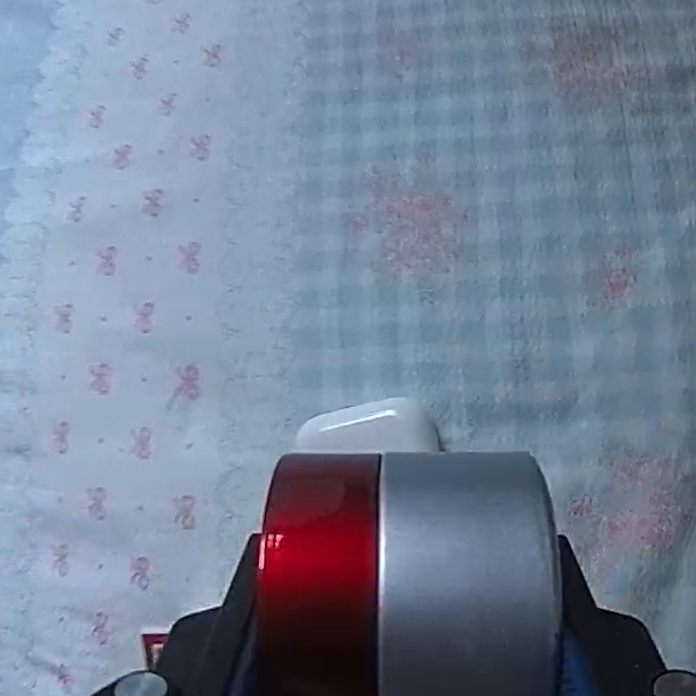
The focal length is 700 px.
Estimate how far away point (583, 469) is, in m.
0.27
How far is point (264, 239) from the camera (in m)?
0.32
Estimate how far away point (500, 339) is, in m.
0.29
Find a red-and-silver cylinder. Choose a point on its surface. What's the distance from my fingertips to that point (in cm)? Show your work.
Where the fingertips would meet: at (408, 572), depth ≈ 12.9 cm
Red-and-silver cylinder: at (404, 575), depth ≈ 8.2 cm
Forward = object depth - fingertip depth = 8.2 - 12.9 = -4.7 cm
Right of the fingertips ≈ -0.1 cm
Down from the fingertips ≈ -1.3 cm
Distance = √(forward² + right² + down²) = √((-4.7)² + (-0.1)² + (-1.3)²) = 4.9 cm
